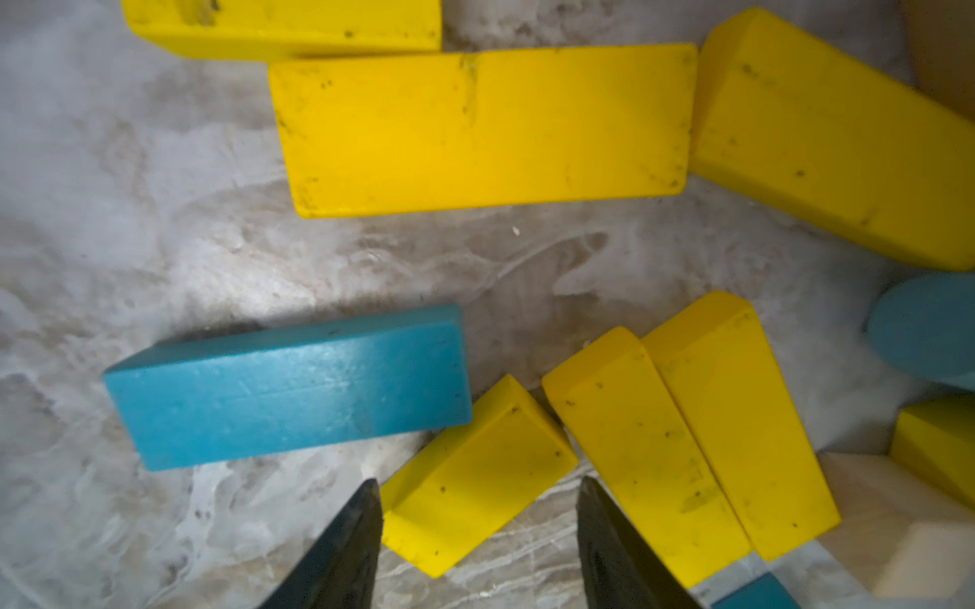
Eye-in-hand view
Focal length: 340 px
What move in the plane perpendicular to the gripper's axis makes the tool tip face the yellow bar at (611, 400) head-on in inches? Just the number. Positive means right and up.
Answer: [+1.4, +0.8]
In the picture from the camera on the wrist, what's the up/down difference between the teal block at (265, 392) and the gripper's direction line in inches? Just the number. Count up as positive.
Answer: +1.2
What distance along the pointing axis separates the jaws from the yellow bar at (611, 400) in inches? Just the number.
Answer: 0.5
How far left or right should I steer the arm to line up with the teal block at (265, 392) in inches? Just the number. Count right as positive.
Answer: -2.2
